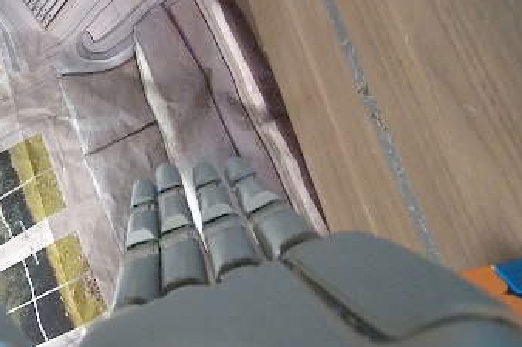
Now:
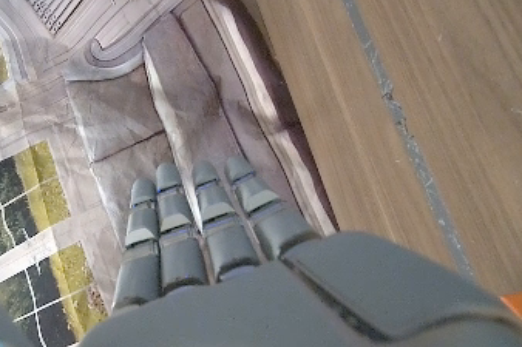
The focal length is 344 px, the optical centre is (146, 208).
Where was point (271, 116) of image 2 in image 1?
[259, 107]
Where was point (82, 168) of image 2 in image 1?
[76, 160]
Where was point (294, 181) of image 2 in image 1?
[281, 169]
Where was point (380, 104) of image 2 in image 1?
[357, 98]
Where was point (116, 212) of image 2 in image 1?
[110, 202]
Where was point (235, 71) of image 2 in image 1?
[224, 63]
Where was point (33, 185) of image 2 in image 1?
[28, 178]
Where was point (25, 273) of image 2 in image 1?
[23, 264]
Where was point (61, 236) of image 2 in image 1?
[57, 227]
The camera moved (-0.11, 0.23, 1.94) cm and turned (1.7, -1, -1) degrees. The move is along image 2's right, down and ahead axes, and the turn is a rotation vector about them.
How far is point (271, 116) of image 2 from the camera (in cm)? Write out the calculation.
Match in image 1: (259, 107)
Lens distortion: small, but non-square pixels can throw off triangulation
Depth by eye ~ 59.8 cm
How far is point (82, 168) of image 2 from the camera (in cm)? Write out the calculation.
Match in image 1: (76, 160)
Lens distortion: small
With the camera's turn undone = (76, 160) rotated by (-1.7, 1, 1) degrees = (83, 169)
Parallax in x = 83 - 82 = 1 px, too small to triangulate
Depth by eye ~ 62.5 cm
